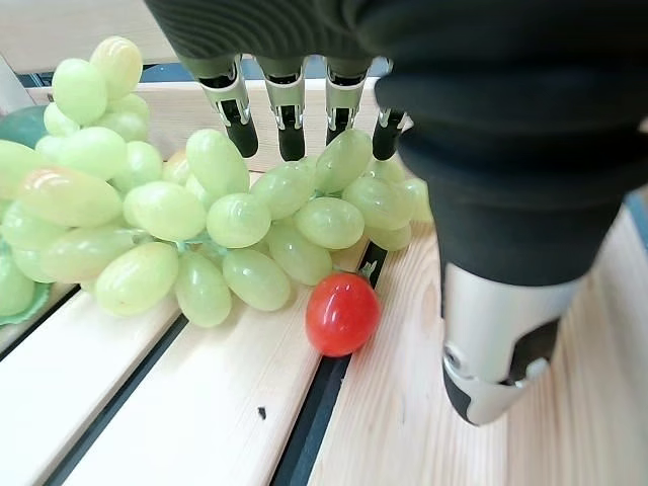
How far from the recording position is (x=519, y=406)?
0.353 ft

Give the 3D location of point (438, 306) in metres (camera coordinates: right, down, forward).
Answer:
(0.049, 0.021, 0.144)

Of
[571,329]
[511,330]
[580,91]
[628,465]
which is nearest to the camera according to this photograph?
[580,91]

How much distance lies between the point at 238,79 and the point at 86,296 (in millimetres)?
140

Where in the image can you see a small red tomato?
(342, 313)

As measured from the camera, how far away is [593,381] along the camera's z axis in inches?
4.31

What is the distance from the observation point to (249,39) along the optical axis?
77 millimetres

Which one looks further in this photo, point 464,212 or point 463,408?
point 463,408

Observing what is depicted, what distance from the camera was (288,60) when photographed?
0.118m

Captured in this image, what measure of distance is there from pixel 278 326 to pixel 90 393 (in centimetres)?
8.1

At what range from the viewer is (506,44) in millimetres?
40

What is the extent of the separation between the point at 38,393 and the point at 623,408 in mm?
221

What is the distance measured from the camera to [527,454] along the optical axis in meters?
0.098

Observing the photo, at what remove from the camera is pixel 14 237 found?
0.132 meters

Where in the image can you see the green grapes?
(200, 216)

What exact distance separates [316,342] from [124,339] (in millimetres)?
96

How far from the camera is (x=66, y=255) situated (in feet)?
0.428

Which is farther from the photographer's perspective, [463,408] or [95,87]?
[95,87]

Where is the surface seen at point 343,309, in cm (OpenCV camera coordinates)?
(0.5, 1.9, 12.4)
